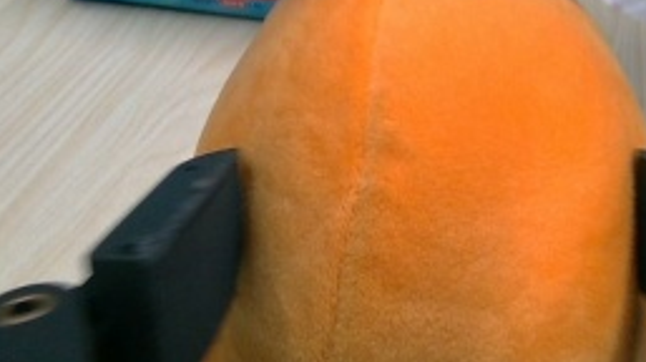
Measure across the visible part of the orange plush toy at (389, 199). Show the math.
Real size ≈ 6.3 cm
Endpoints: (247, 199), (632, 199)
Size in the image = 632 - 247 = 385 px
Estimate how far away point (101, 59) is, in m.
0.255
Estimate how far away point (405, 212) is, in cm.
7.5
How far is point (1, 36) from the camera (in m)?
0.263
